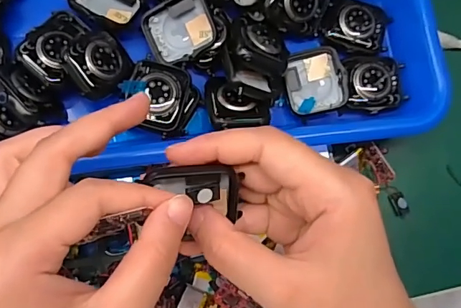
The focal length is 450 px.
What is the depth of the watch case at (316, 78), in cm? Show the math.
Endpoints: (316, 49), (316, 114)
True size: about 4.1 cm
Size in the image = 114 - 49 = 65 px
Distance from the camera = focal length * true size / size in the image = 450 * 4.1 / 65 = 28.4 cm
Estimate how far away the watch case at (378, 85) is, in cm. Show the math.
Endpoints: (347, 85), (402, 85)
True size: about 3.6 cm
Size in the image = 402 - 347 = 55 px
Distance from the camera = focal length * true size / size in the image = 450 * 3.6 / 55 = 29.5 cm
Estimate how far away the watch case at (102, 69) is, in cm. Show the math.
Endpoints: (73, 40), (117, 89)
True size: about 3.8 cm
Size in the image = sqrt((117 - 73)^2 + (89 - 40)^2) = 66 px
Distance from the camera = focal length * true size / size in the image = 450 * 3.8 / 66 = 25.9 cm
